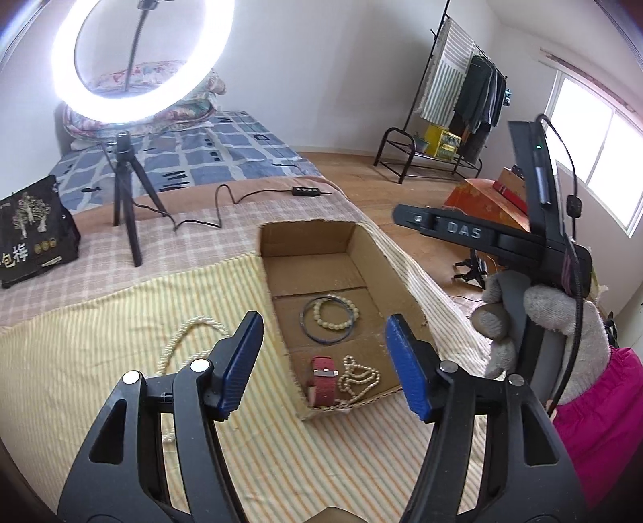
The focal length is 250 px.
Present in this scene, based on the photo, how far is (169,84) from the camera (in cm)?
21.9

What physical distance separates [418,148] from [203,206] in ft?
6.10

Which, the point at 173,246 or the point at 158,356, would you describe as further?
the point at 173,246

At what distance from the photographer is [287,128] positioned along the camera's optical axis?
160.3 cm

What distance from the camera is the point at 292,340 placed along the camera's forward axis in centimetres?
28.7

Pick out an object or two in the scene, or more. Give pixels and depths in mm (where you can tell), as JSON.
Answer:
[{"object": "open cardboard box", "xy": [376, 279], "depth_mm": 364}, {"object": "cream bead bracelet", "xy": [336, 314]}, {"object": "black bag", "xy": [32, 237]}, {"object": "dark bangle", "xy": [308, 328]}, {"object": "tripod", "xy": [125, 201], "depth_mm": 279}, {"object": "long pearl necklace", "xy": [179, 336]}]

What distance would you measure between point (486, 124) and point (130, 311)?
8.613ft

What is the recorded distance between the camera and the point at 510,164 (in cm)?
225.5

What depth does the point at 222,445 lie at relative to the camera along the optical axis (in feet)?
0.57

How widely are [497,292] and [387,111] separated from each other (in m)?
2.20

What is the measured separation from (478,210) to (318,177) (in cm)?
123.6

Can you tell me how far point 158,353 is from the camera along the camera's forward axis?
0.736 feet

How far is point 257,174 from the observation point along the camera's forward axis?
0.64 metres

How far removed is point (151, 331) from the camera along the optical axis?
0.783 ft

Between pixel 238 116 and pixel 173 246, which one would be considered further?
pixel 238 116

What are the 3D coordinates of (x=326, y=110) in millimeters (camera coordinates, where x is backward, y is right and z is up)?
(-1635, 27, 1074)

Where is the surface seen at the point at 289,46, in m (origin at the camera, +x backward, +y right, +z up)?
(-1.163, -0.210, 1.321)

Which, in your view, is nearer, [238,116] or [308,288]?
[308,288]
